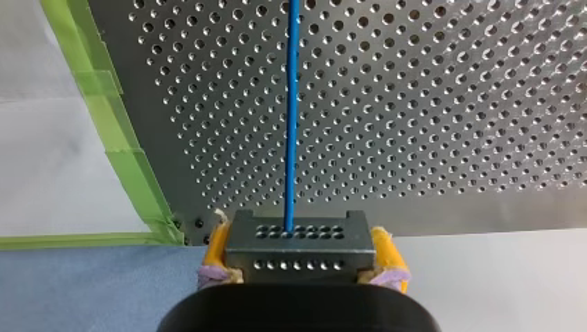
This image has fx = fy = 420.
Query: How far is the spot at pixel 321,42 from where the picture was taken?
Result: ~35.3 cm.
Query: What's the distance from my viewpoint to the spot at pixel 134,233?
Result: ~54.4 cm.
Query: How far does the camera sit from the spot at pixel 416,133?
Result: ~40.2 cm.
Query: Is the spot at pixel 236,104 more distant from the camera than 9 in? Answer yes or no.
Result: Yes.
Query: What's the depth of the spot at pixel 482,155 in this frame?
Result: ~41.2 cm.
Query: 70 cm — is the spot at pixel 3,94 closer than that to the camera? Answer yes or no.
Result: Yes.
